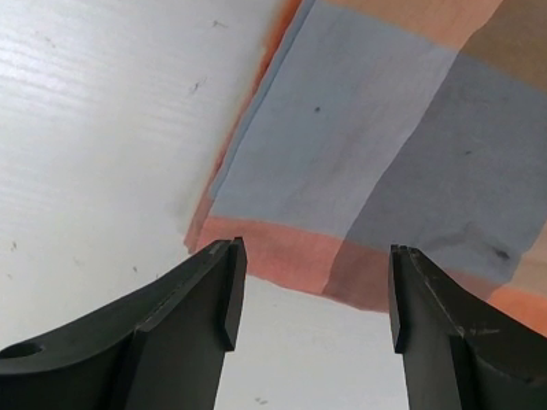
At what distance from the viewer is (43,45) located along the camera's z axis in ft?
0.647

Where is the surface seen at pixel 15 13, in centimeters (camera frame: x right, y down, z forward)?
(-8.6, -6.5, 19.0)

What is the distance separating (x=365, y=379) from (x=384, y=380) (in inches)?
0.53

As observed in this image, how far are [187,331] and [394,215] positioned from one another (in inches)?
6.47

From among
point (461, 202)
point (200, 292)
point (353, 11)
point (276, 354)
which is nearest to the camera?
point (200, 292)

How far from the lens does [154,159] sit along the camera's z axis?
229 mm

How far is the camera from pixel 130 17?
0.635ft

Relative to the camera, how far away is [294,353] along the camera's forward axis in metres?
0.314

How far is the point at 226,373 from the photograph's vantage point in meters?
0.317

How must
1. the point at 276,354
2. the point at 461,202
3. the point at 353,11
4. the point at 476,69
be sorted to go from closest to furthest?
the point at 353,11
the point at 476,69
the point at 461,202
the point at 276,354

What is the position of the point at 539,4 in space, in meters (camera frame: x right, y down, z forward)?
(0.103, -0.078, 0.197)

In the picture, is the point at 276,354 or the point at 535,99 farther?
the point at 276,354

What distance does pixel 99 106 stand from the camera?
21.2 cm

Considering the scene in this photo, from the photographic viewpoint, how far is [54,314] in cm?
27.3

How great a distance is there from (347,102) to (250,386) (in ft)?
0.629

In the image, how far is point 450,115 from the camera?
0.738 ft

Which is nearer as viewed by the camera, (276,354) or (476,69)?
(476,69)

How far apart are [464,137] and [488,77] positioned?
0.029 metres

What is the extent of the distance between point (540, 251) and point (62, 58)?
247mm

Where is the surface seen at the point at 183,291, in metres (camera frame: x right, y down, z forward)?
(-0.018, 0.017, 0.110)

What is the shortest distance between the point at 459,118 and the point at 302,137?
2.74 inches

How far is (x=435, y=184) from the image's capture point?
0.807ft

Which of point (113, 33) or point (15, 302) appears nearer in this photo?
point (113, 33)
